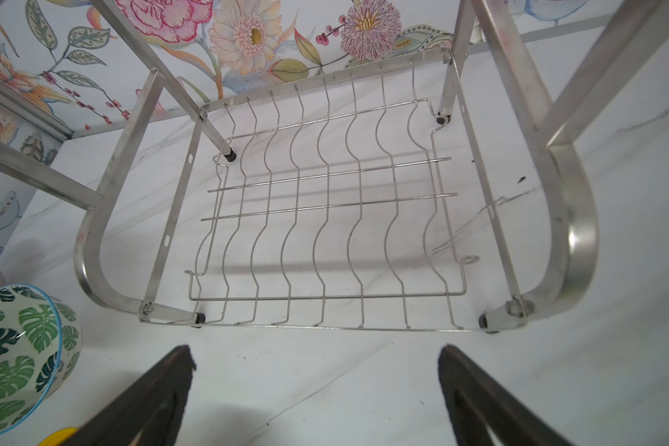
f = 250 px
Question: Would the leaf-print bowl located at [19, 330] mostly fit inside a crop of the image's left half?
Answer: yes

Question: Would cropping away the right half of this picture keep the leaf-print bowl located at [19, 330] in view?
Answer: yes

